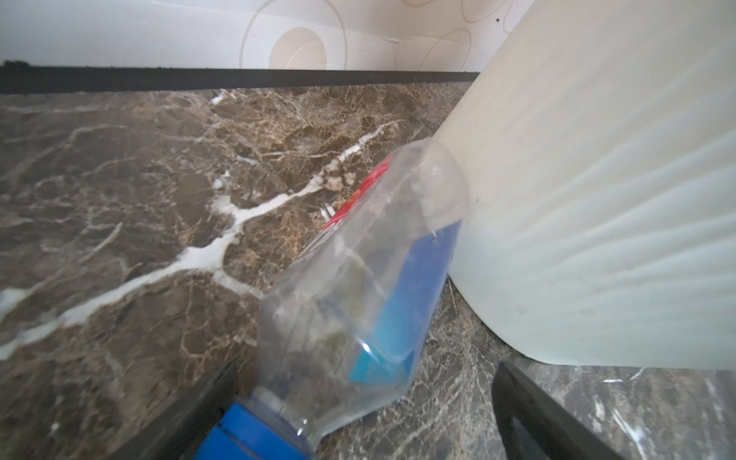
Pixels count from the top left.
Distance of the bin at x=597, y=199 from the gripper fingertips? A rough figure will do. 0.11 meters.
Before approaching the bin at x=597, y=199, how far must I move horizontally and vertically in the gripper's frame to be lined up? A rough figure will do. Right 0.09 meters, then up 0.05 meters.
